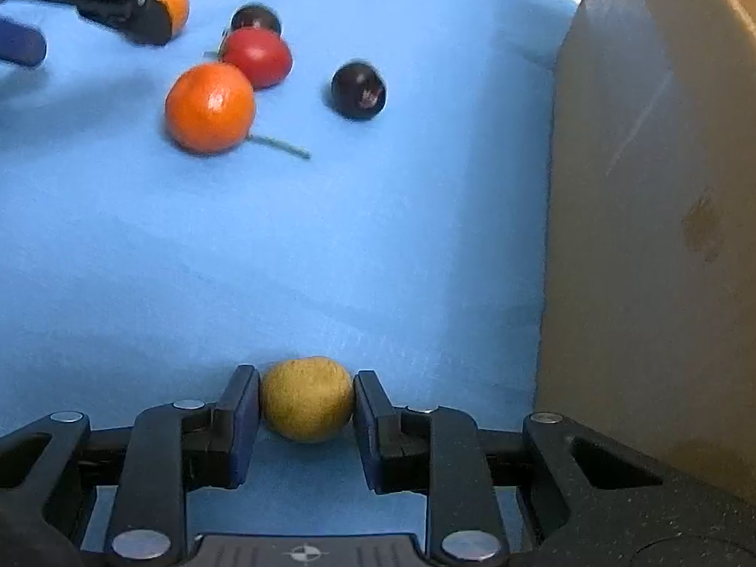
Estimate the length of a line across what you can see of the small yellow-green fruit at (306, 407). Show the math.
Physical size ≈ 2.1 cm
Edges: (306, 358), (306, 443)
Size in pixels = 443 − 358 = 85 px
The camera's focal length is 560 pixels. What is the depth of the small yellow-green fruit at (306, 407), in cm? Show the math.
Depth = focal length × physical size ÷ size in pixels = 560 × 2.1 ÷ 85 = 13.8 cm
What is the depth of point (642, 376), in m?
0.116
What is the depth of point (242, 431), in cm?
10.4
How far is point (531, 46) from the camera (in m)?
0.322
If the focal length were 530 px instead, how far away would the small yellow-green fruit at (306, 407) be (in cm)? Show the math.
Depth = focal length × physical size ÷ size in pixels = 530 × 2.1 ÷ 85 = 13.1 cm
